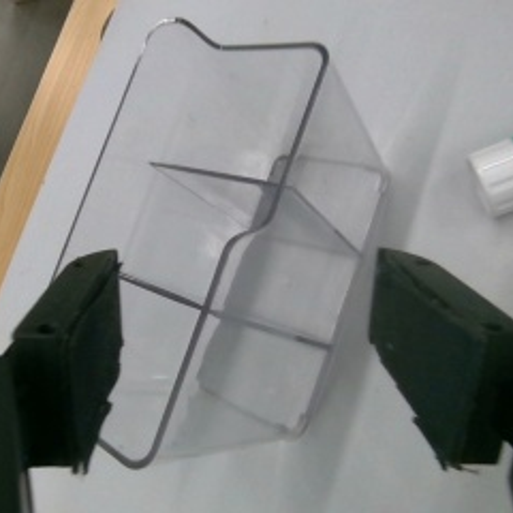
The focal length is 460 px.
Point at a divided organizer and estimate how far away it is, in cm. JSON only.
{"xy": [234, 191], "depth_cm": 16.1}
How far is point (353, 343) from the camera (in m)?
0.194
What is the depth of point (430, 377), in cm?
8.1
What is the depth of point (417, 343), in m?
0.085
